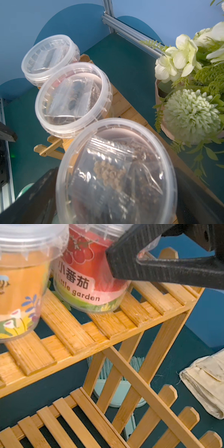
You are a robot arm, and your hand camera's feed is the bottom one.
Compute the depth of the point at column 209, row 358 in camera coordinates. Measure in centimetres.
61.8 cm
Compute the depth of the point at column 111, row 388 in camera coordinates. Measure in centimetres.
40.5 cm
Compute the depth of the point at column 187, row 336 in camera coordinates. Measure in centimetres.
67.3 cm
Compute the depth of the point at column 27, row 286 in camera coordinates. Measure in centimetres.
13.7 cm
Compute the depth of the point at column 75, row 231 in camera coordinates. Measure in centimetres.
16.0 cm
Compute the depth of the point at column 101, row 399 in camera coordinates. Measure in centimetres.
42.9 cm
